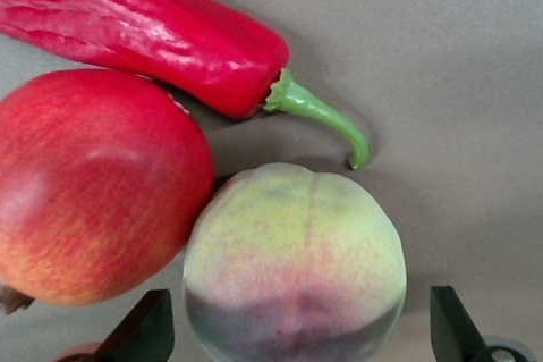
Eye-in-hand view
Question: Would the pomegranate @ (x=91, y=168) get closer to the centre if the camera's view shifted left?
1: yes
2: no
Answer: 1: yes

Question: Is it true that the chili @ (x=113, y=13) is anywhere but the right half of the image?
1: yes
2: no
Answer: 1: yes

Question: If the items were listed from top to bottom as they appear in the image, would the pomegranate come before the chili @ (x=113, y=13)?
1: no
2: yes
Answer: 1: no

